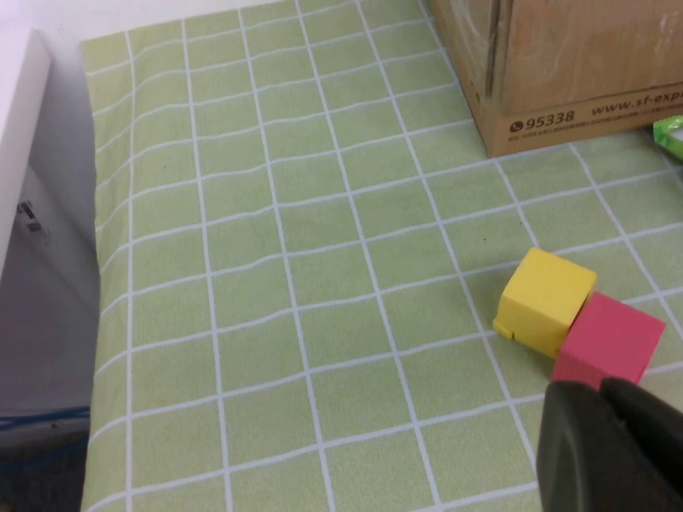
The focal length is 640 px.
From the camera's point of view, is the yellow cube at (543,298) more than 0.5 metres away?
No

distance from camera to the spot at (447,261)? (in meters) Leave out the unit.
0.382

I'm wondering how far the yellow cube at (543,298) is from the red cube at (609,335). (in meters) Leave out the unit.
0.034

Depth reading at the red cube at (609,335)? (in meters) Leave out the unit.
0.302

